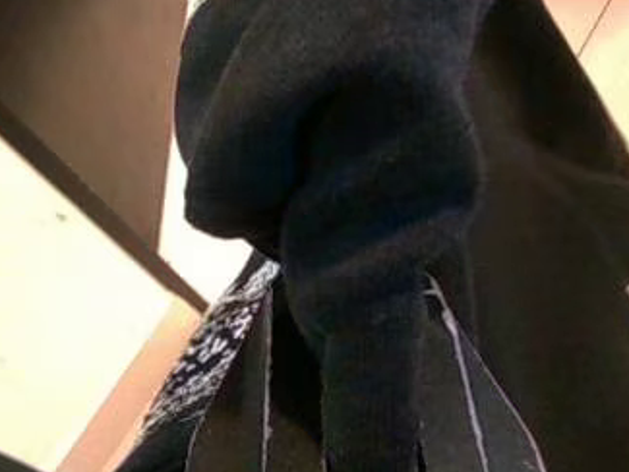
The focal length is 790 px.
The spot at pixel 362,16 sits 7 cm from the camera.
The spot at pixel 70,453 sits 115 cm from the camera.
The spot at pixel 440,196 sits 7 cm from the camera.
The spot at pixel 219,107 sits 7 cm from the camera.
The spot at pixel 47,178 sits 100 cm from the camera.
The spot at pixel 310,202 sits 7 cm from the camera.
